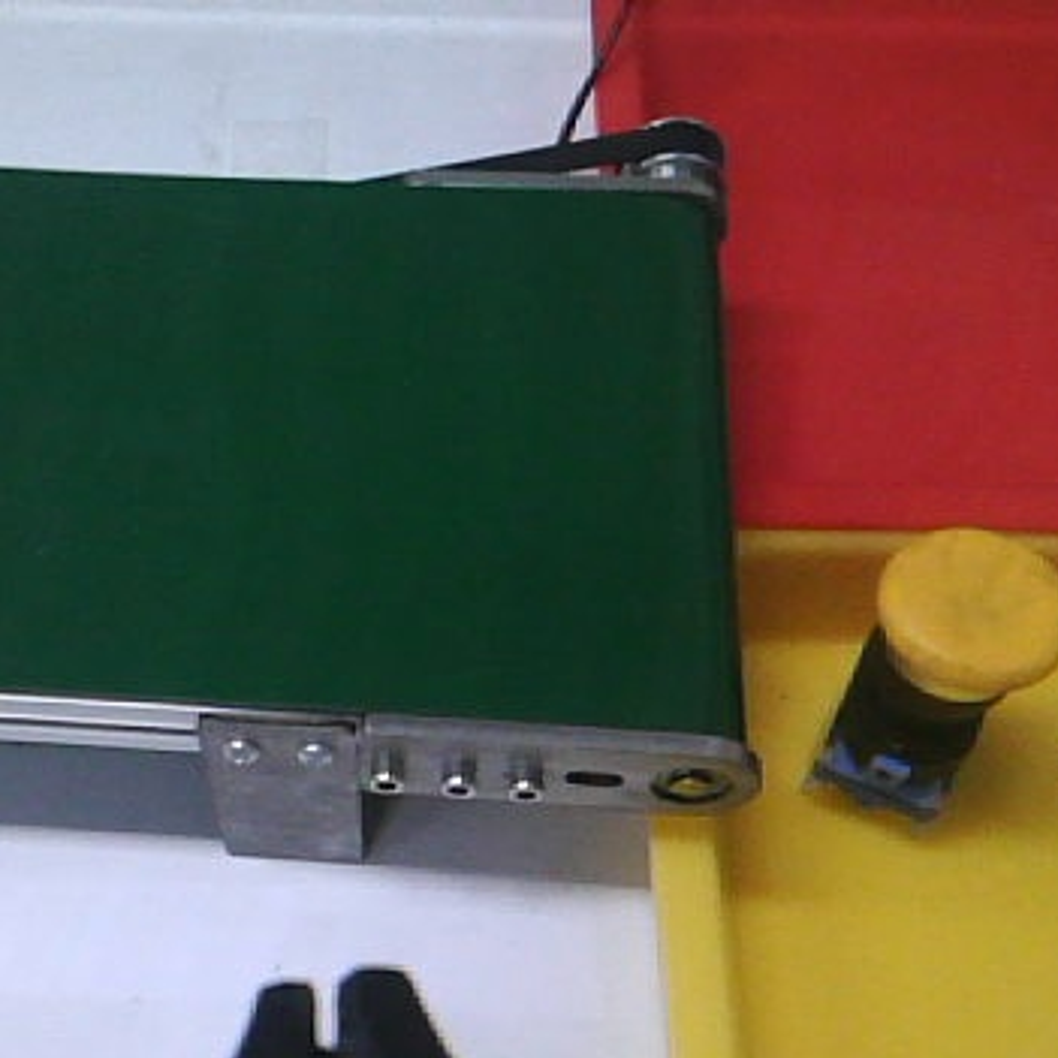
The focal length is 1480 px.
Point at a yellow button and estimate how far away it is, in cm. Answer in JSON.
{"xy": [978, 616], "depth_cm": 29.8}
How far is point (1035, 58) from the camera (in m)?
0.484
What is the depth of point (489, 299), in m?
0.350
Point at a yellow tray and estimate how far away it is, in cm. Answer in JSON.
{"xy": [984, 1047], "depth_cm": 33.1}
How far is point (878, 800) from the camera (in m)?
0.345
